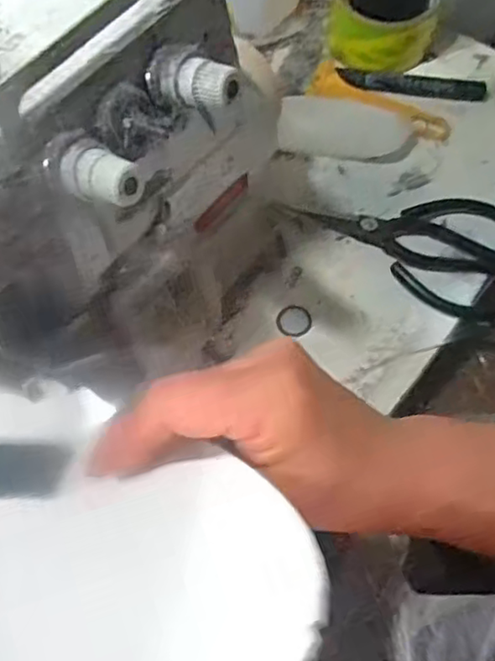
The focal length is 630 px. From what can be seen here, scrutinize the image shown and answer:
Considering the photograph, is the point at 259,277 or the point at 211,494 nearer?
the point at 211,494

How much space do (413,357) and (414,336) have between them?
0.053ft

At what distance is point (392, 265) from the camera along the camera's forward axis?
0.484 meters

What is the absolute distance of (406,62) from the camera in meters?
0.571

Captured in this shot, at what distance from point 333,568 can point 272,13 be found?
1.507 feet

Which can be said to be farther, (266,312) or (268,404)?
(266,312)

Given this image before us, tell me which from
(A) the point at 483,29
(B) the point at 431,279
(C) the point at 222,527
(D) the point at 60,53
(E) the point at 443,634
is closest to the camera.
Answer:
(C) the point at 222,527

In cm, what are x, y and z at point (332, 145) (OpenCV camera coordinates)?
(6.8, -14.7, 53.7)

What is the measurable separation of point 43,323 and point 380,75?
37.5cm

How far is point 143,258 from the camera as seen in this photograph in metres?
0.354

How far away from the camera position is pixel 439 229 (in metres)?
0.501

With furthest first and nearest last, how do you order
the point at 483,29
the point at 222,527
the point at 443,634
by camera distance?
the point at 483,29, the point at 443,634, the point at 222,527

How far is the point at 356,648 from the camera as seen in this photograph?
404mm

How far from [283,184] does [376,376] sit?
0.172 metres

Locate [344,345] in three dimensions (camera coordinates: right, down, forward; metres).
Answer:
(0.069, 0.012, 0.460)

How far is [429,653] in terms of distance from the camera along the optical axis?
1.339ft

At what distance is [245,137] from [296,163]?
5.22 inches

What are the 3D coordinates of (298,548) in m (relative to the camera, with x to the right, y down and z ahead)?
(0.016, 0.069, 0.195)

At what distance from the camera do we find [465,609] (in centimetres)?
42.1

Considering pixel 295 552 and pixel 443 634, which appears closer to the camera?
pixel 295 552

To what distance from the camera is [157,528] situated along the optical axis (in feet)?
0.736

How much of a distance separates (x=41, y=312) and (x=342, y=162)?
306 millimetres

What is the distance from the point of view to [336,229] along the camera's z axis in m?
0.500
